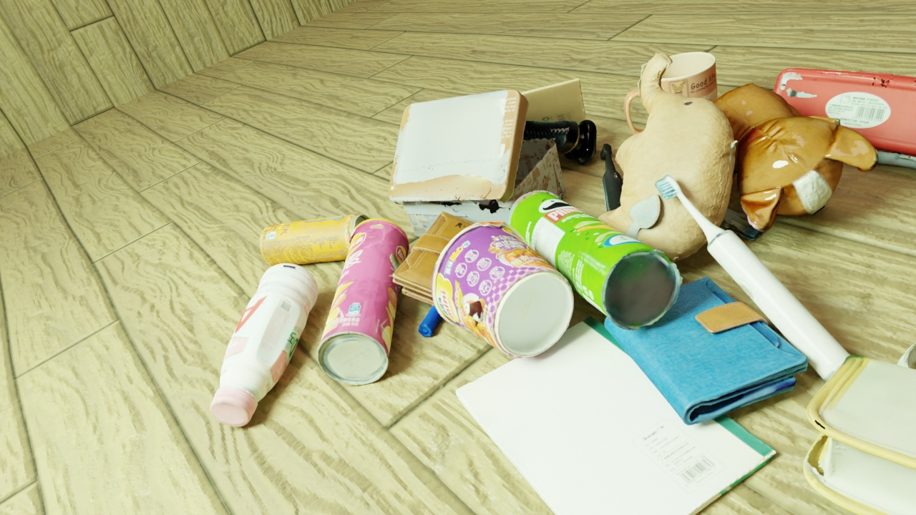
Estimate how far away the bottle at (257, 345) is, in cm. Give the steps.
Edge pixels: (301, 267), (222, 424)
Real span across the line of sight ≈ 18.7 cm
Apparent span = √((301 - 222)² + (424 - 267)²) = 176 px
Focal length ≈ 660 px
Distance from the camera = focal length · real span / apparent span = 660 · 18.7 / 176 = 70.1 cm
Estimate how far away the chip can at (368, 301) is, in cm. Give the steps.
Edge pixels: (380, 220), (347, 384)
Real span across the line of sight ≈ 18.1 cm
Apparent span = √((380 - 347)² + (384 - 220)²) = 167 px
Distance from the camera = focal length · real span / apparent span = 660 · 18.1 / 167 = 71.5 cm
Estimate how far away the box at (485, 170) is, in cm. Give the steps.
Edge pixels: (395, 148), (582, 119)
Real span across the line of sight ≈ 23.1 cm
Apparent span = √((582 - 395)² + (148 - 119)²) = 189 px
Distance from the camera = focal length · real span / apparent span = 660 · 23.1 / 189 = 80.7 cm
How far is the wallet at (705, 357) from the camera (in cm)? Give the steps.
Edge pixels: (605, 319), (807, 366)
Real span across the line of sight ≈ 16.8 cm
Apparent span = √((807 - 605)² + (366 - 319)²) = 207 px
Distance from the camera = focal length · real span / apparent span = 660 · 16.8 / 207 = 53.6 cm
